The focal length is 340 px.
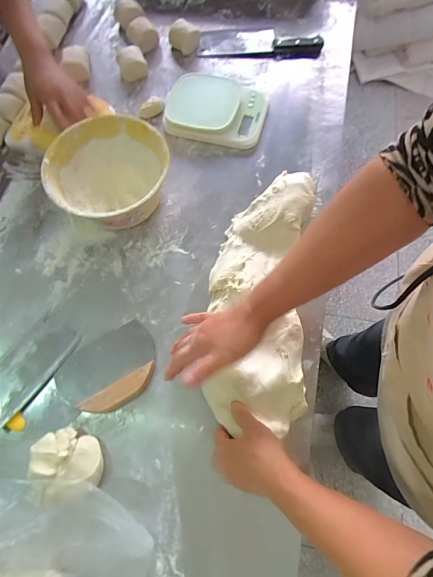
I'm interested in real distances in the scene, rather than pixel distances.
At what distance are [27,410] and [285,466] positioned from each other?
392mm

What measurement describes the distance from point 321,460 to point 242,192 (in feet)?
3.23

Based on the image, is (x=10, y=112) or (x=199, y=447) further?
(x=10, y=112)

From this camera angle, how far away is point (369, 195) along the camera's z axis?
1.070 ft

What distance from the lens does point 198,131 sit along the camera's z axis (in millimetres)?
670

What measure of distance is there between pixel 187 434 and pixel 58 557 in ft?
0.71

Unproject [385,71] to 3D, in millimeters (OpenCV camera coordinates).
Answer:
(845, -1087, 1717)

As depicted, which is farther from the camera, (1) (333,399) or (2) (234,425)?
(1) (333,399)

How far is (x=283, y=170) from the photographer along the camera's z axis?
0.64 metres

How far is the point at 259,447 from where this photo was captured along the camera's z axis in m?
0.39

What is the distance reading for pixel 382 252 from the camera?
354 millimetres

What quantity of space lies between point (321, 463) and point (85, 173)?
3.755ft

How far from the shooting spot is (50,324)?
56.8 centimetres

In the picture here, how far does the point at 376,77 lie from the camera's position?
5.696ft

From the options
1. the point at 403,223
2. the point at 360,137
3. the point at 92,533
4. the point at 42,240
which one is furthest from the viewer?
the point at 360,137

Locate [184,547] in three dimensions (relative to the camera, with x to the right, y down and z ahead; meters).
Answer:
(-0.043, 0.345, 0.456)

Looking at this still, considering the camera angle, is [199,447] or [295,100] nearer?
[199,447]

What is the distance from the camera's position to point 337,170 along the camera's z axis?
650 millimetres

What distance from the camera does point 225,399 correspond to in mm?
484

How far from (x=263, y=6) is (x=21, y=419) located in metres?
1.03

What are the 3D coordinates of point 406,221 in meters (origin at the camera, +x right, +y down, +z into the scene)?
(0.183, -0.065, 0.331)

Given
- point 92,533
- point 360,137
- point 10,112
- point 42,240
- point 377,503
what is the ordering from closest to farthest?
point 92,533
point 42,240
point 10,112
point 377,503
point 360,137

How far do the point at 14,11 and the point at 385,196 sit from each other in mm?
749
